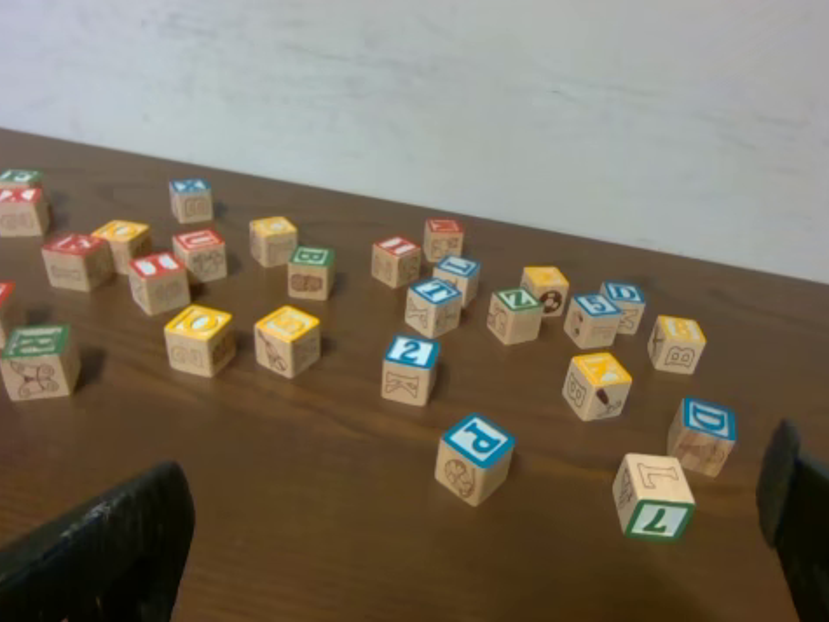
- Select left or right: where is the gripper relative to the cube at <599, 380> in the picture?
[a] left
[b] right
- a
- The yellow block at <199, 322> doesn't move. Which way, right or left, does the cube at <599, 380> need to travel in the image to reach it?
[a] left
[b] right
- a
